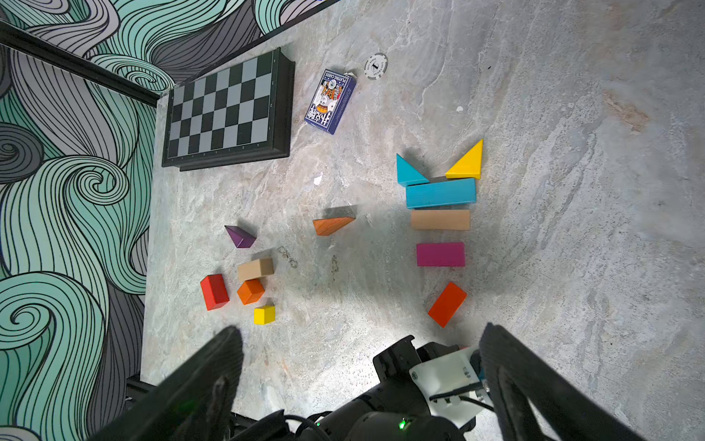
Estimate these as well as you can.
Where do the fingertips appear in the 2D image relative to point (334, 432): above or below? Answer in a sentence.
The fingertips appear above point (334, 432) in the 2D image.
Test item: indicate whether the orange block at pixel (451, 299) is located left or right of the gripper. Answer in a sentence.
To reach the orange block at pixel (451, 299), the hand has to go right.
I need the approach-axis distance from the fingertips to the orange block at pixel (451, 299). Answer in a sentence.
The remaining forward travel before the fingers are even with the orange block at pixel (451, 299) is 7.1 inches.
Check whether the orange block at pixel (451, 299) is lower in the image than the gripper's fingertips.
No.
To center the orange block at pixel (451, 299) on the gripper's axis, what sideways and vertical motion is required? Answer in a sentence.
Aligning the claw with the orange block at pixel (451, 299) in the gripper's frame takes 4.6 inches to the right and 5.6 inches down.
